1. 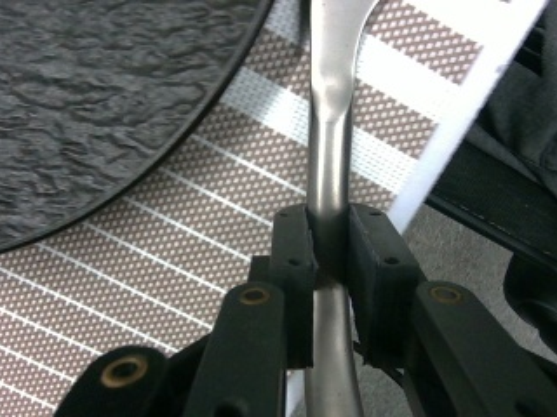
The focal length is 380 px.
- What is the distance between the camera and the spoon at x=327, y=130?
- ~8.6 cm
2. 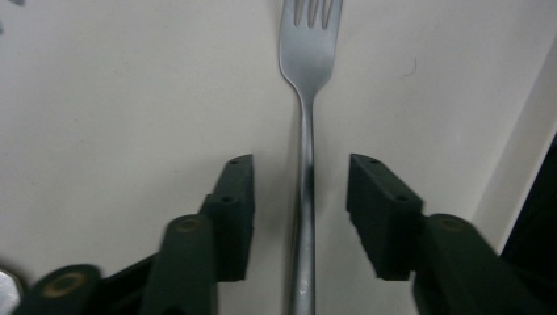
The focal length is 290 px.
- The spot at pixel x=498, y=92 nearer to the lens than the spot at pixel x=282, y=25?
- no
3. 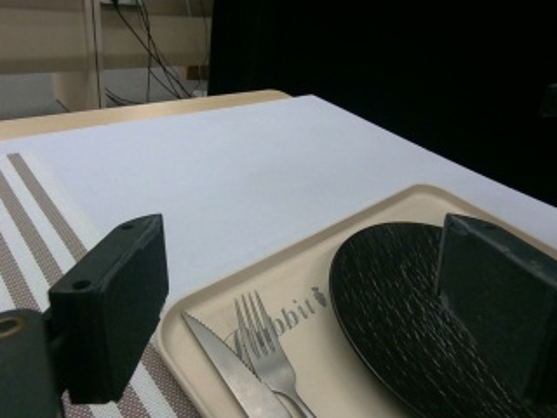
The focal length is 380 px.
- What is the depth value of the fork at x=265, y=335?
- ~25.6 cm
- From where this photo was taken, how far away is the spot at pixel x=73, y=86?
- ~160.3 cm
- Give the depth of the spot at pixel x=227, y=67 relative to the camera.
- ~134.7 cm
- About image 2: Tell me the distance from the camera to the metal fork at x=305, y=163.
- ~11.7 cm
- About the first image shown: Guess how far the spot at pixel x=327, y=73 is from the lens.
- ~8.3 cm
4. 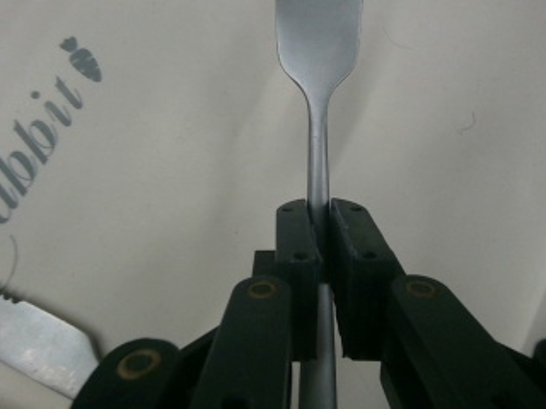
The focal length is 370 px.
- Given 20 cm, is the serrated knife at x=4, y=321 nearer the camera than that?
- yes
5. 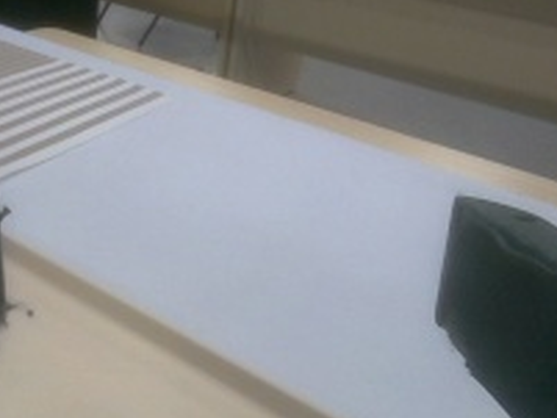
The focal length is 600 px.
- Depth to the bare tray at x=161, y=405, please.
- ~25.4 cm
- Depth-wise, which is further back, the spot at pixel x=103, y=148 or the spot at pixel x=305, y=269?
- the spot at pixel x=103, y=148
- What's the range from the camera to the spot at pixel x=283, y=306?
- ~32.9 cm
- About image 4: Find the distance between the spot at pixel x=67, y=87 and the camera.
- ~14.1 cm
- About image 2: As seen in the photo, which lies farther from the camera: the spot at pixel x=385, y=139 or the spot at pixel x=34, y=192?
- the spot at pixel x=385, y=139
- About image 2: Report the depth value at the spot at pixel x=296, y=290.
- ~10.7 cm
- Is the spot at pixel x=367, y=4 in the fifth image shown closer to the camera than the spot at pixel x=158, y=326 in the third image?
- no
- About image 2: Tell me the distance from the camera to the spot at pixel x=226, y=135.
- ~11.3 cm
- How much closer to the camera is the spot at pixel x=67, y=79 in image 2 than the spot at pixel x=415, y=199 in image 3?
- 34.8 cm
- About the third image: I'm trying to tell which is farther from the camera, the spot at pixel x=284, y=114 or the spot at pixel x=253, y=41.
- the spot at pixel x=253, y=41
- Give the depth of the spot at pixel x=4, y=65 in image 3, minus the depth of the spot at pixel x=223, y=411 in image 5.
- 99.1 cm
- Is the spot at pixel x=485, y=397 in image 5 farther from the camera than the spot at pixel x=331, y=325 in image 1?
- yes
